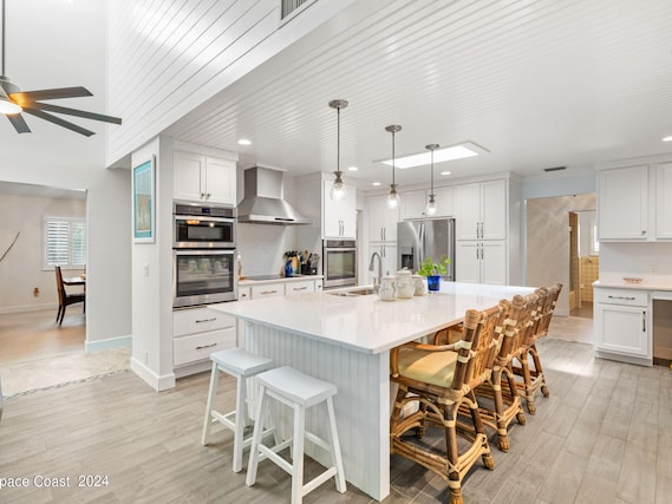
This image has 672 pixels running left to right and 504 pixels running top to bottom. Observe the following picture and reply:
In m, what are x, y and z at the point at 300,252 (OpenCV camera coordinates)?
(-0.57, 0.00, 5.46)

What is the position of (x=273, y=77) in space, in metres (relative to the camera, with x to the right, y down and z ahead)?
(-0.41, -1.13, 2.25)

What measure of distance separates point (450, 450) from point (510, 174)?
14.2 feet

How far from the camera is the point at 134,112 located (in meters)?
3.71

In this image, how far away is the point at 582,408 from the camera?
2.99 m

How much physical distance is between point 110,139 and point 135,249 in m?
1.70

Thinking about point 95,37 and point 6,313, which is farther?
point 6,313

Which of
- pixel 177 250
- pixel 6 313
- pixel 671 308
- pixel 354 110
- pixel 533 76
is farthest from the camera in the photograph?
pixel 6 313

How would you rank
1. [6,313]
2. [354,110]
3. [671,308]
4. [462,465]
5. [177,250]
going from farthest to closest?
[6,313], [671,308], [177,250], [354,110], [462,465]

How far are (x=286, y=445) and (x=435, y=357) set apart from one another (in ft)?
3.58

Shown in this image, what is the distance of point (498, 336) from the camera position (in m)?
2.19

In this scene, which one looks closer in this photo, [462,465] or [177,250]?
[462,465]

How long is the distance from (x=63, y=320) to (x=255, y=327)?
5738mm

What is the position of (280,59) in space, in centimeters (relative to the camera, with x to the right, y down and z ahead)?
(-33, -112, 203)

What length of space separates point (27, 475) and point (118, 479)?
58 cm

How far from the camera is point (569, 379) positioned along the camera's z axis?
3.66 m

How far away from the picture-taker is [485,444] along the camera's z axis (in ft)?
7.15

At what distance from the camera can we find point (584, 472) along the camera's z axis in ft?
7.11

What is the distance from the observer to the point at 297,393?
69.9 inches

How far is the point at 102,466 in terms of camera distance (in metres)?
2.12

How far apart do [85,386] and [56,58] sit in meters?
3.93

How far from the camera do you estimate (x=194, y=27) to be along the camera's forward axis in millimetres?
2611

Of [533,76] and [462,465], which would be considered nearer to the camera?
[462,465]
